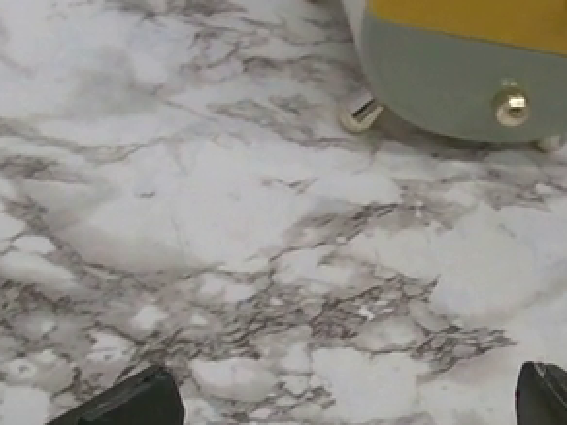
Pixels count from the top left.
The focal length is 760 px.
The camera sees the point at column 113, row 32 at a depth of 47.1 centimetres.
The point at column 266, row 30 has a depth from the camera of 51.9 centimetres.
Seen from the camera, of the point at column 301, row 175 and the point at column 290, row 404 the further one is the point at column 301, row 175.
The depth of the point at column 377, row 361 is 38.1 centimetres.
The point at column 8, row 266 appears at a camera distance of 35.5 centimetres.
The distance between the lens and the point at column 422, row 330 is 40.2 centimetres.
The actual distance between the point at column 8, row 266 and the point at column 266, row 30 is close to 24.5 centimetres.
